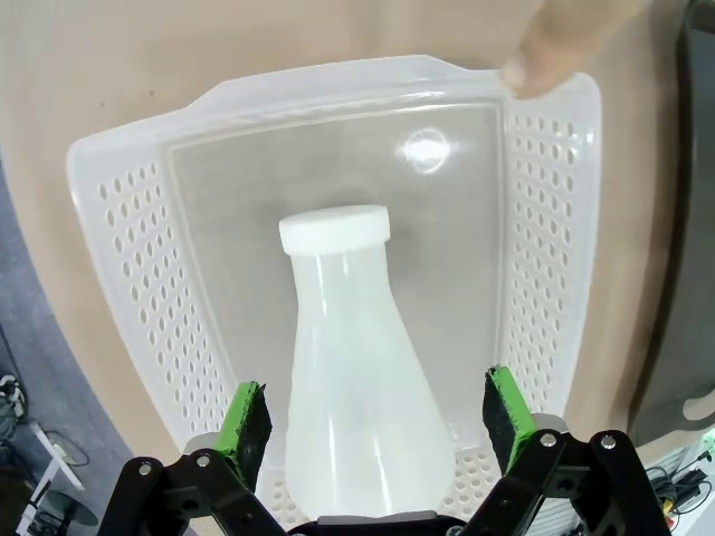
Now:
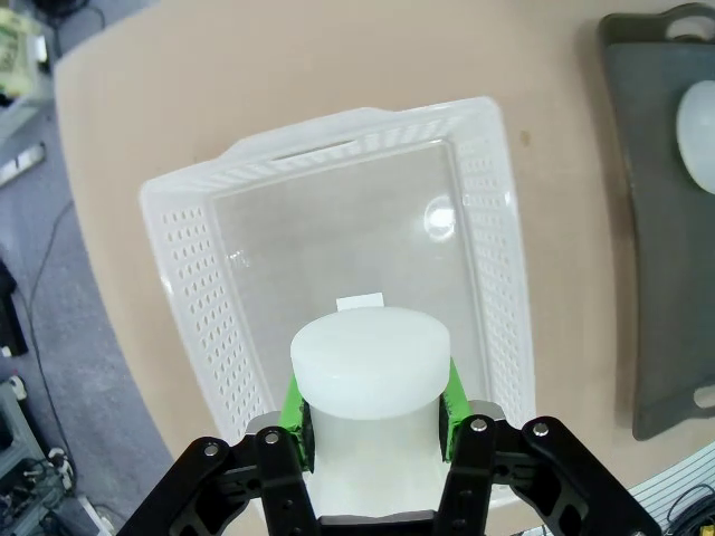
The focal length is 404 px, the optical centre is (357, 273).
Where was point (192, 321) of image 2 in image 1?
[146, 325]
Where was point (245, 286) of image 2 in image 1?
[212, 262]
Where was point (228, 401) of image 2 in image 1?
[193, 412]
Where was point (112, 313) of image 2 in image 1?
[48, 283]
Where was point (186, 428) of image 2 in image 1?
[140, 411]
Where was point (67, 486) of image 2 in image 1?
[19, 413]
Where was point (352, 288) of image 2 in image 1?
hidden
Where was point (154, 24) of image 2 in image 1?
out of view
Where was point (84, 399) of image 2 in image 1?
[33, 323]
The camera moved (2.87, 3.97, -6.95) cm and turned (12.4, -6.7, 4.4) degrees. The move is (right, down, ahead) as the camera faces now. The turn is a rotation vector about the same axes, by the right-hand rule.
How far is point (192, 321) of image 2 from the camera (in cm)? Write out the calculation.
Match in image 1: (146, 325)
Lens distortion: too large to triangulate
Depth by eye ≈ 24.5 cm
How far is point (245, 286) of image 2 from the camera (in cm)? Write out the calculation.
Match in image 1: (212, 262)
Lens distortion: small
Without the rotation = (212, 262) rotated by (-12.4, 6.7, -4.4) degrees = (264, 359)
Parallax in y = 359 - 286 = 73 px
Pixels from centre = 359 - 273 = 86 px
Depth = (focal length × move down - pixels from centre × move ahead) / parallax = (404 × 3.97 - 86 × (-6.95)) / 73 = (1603.88 - (-597.7)) / 73 = 2201.58 / 73 = 30.2 cm
